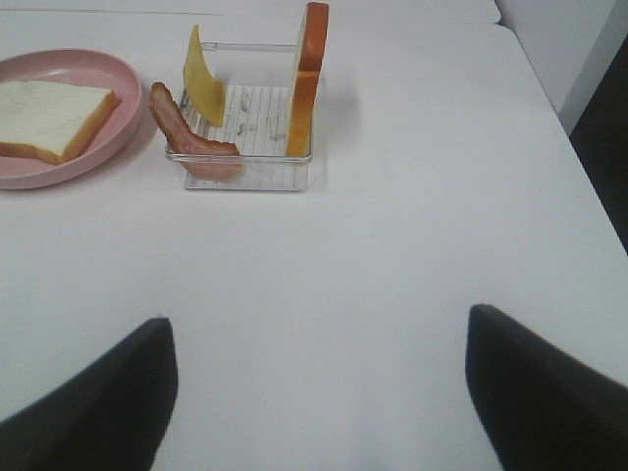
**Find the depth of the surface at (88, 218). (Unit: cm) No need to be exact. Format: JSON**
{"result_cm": 45}

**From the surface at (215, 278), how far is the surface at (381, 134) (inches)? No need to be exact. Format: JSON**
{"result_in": 9}

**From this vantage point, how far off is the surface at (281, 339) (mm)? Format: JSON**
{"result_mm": 373}

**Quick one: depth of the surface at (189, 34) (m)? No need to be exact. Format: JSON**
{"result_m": 0.64}

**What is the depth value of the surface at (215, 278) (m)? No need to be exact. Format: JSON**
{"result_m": 0.41}

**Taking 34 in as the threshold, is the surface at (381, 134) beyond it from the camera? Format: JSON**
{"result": false}

